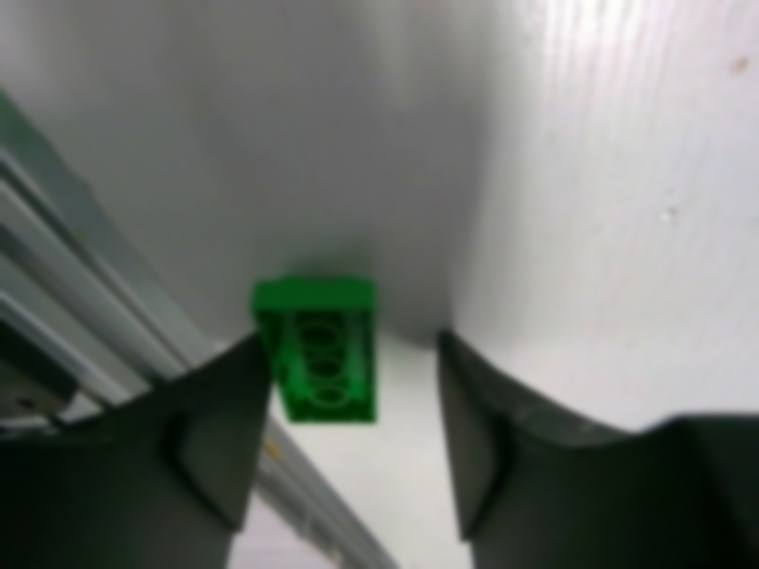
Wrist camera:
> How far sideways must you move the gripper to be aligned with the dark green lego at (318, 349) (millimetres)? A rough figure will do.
From here, 9 millimeters left.
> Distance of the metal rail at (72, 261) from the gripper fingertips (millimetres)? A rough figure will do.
Roughly 89 millimeters.
